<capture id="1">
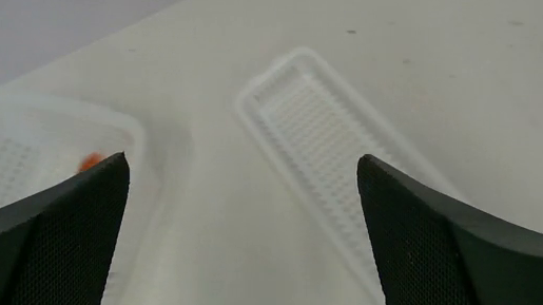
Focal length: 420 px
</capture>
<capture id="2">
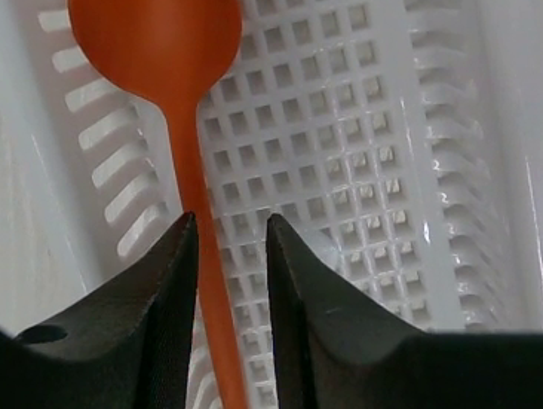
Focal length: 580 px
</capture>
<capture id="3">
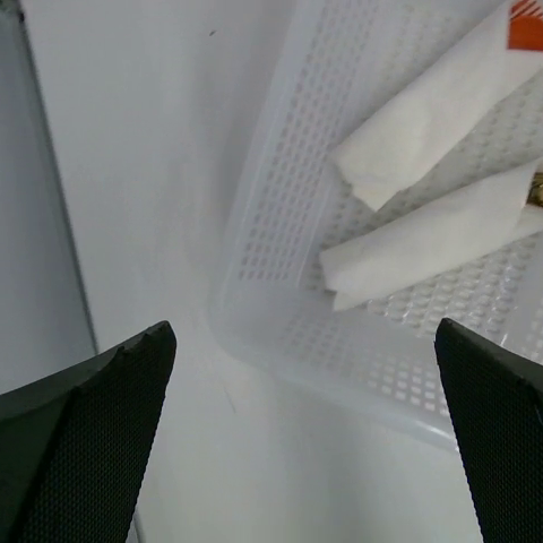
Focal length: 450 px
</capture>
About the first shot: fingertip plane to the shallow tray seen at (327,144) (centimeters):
16
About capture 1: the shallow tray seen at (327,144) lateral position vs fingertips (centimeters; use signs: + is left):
-8
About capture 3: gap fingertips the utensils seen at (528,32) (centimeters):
31
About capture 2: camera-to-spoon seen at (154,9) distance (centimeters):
13
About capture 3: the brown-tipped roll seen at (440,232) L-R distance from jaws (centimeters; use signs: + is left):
-11
